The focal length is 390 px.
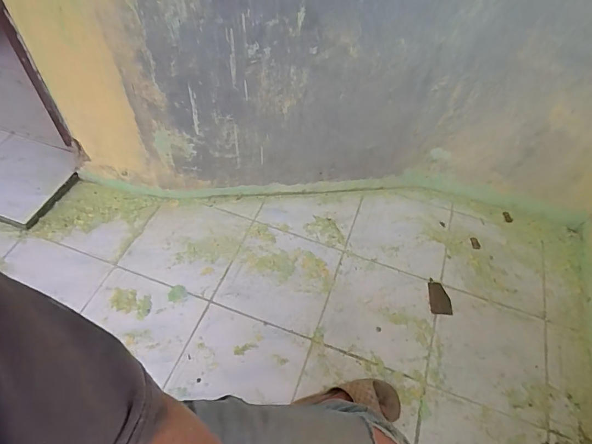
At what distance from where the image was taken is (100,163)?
1234mm

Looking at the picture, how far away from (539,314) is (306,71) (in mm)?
951

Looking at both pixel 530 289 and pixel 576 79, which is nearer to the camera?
pixel 576 79

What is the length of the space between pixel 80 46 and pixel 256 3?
1.411 feet

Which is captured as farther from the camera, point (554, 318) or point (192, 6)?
point (554, 318)

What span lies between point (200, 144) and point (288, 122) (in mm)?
261

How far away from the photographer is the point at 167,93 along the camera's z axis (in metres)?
1.003

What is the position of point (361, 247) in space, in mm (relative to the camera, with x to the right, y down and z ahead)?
(203, 80, 1221)

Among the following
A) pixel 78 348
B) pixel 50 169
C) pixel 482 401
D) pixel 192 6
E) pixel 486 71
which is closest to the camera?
pixel 78 348

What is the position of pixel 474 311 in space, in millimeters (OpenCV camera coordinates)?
(510, 256, 1125)

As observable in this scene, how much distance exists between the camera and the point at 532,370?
3.432 ft

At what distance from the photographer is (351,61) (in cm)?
101.4

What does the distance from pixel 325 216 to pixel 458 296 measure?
0.471m

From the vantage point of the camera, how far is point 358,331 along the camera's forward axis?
1055mm

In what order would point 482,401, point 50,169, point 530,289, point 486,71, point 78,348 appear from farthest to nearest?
1. point 50,169
2. point 530,289
3. point 486,71
4. point 482,401
5. point 78,348

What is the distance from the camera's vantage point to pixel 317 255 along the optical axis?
1202 mm

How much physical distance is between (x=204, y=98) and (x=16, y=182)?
2.572ft

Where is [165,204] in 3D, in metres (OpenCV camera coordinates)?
(-0.426, -0.058, 1.282)

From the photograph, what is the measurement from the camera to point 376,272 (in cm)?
117.4

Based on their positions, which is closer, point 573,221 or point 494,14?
point 494,14

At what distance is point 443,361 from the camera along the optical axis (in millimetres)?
1026

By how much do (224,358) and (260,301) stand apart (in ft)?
0.592

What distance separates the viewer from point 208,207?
1.286m
